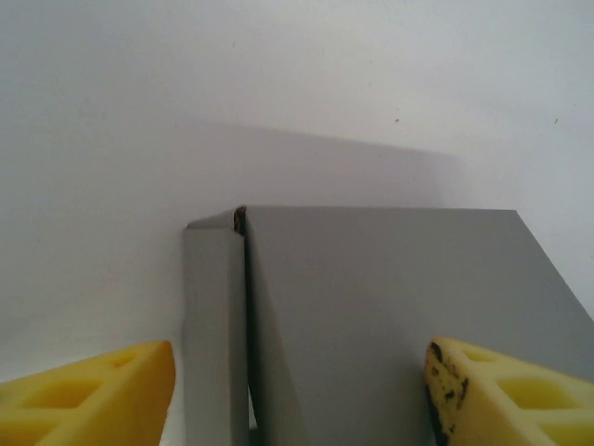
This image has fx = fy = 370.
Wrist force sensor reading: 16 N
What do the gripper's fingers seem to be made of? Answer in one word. Plastic
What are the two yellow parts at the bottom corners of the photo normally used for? Gripping and holding objects
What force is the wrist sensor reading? The wrist force sensor is reading 16 N.
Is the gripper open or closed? It is open
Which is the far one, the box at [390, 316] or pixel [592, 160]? Between pixel [592, 160] and the box at [390, 316], the one that lies farther from the camera is pixel [592, 160].
